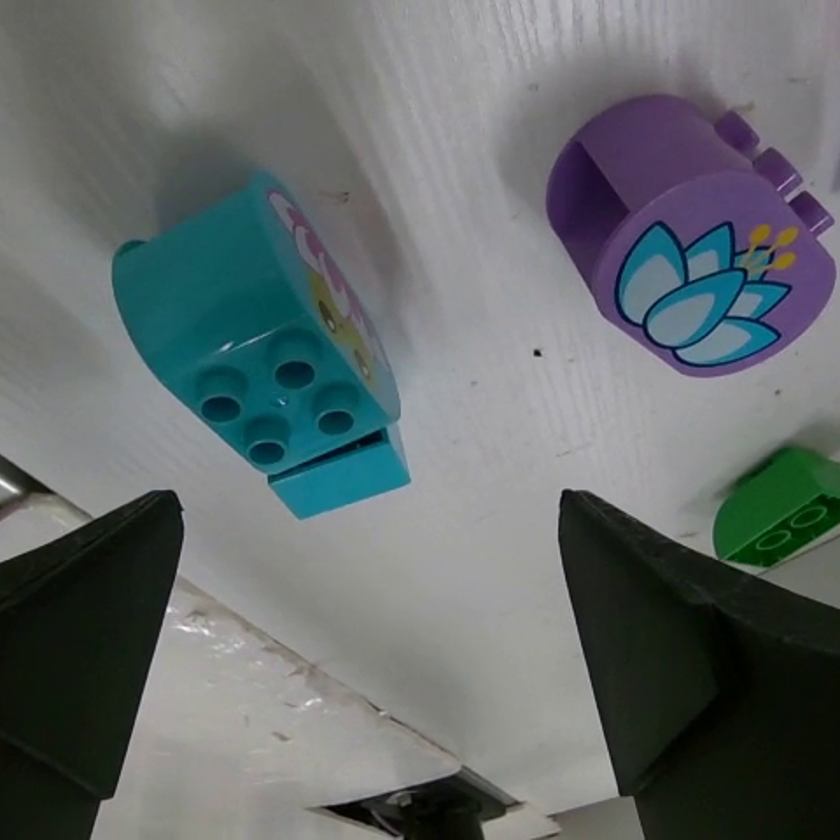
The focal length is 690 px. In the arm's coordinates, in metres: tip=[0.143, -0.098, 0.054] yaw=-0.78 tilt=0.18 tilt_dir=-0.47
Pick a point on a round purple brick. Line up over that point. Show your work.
Round purple brick: pixel (693, 237)
Going straight down, the gripper lands at: (354, 448)
Gap right in the picture: about 0.067 m
Gap up in the picture: about 0.050 m
Picture right, in the arm's axes = (cos(yaw), sin(yaw)) = (cos(-0.78), sin(-0.78)) = (0.711, -0.703)
Picture up, in the arm's axes = (-sin(yaw), cos(yaw)) = (0.703, 0.711)
Move = gap right * picture right + gap up * picture up = 0.067 * (0.711, -0.703) + 0.050 * (0.703, 0.711) = (0.083, -0.012) m
Goal = tip + move = (0.143, -0.098) + (0.083, -0.012) = (0.226, -0.110) m
Length of the move = sqrt(0.083^2 + (-0.012)^2) = 0.084 m
Already lined up (within 0.02 m)? 0.084 >= 0.02, so no
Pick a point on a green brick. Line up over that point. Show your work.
Green brick: pixel (781, 508)
Going straight down, the gripper lands at: (354, 448)
Gap right in the picture: about 0.152 m
Gap up in the picture: about -0.079 m
Picture right, in the arm's axes = (cos(yaw), sin(yaw)) = (cos(-0.78), sin(-0.78)) = (0.711, -0.703)
Picture up, in the arm's axes = (-sin(yaw), cos(yaw)) = (0.703, 0.711)
Move = gap right * picture right + gap up * picture up = 0.152 * (0.711, -0.703) + (-0.079) * (0.703, 0.711) = (0.053, -0.163) m
Goal = tip + move = (0.143, -0.098) + (0.053, -0.163) = (0.196, -0.261) m
Length of the move = sqrt(0.053^2 + (-0.163)^2) = 0.171 m
Already lined up (within 0.02 m)? 0.171 >= 0.02, so no
